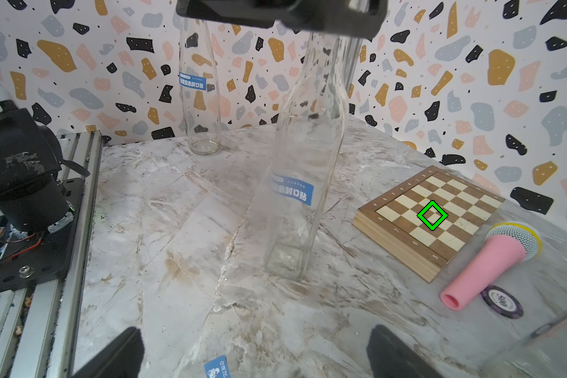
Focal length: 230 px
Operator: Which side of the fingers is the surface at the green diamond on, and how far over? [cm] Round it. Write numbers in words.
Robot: Twenty-six centimetres right
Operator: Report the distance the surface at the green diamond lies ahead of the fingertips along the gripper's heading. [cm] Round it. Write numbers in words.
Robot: Twenty-four centimetres
